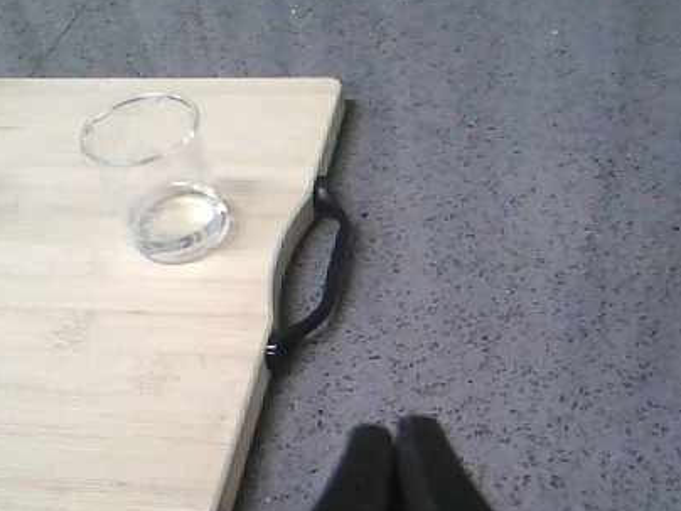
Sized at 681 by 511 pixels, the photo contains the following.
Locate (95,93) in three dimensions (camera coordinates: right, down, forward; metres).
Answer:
(-0.139, -0.093, 0.487)

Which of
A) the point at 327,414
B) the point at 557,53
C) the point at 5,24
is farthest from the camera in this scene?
the point at 5,24

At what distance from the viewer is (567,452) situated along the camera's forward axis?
29.9 centimetres

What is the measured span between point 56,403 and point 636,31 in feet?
1.252

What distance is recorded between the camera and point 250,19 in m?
0.560

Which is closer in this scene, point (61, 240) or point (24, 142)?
point (61, 240)

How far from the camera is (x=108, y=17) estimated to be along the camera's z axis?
58.5 cm

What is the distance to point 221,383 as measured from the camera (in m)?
0.322

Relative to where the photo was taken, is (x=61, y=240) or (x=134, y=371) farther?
(x=61, y=240)

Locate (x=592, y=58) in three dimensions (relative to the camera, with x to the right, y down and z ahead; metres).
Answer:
(0.148, -0.116, 0.476)

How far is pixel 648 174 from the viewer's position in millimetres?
399

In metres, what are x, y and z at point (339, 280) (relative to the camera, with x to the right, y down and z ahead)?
(0.000, 0.011, 0.369)

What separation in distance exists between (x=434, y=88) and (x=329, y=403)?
0.223 meters

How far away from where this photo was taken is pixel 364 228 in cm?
40.0

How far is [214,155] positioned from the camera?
0.429 m

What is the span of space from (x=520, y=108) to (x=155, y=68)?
0.232 m

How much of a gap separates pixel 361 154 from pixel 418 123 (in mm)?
38

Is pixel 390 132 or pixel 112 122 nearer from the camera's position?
pixel 112 122

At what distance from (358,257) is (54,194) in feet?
0.515

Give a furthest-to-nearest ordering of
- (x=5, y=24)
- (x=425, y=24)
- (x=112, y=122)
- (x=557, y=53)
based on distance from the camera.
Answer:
(x=5, y=24) > (x=425, y=24) > (x=557, y=53) > (x=112, y=122)

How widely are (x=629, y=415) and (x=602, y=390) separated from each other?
1.4 cm

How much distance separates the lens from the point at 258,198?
40.0 cm

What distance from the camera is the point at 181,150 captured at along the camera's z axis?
34.5cm
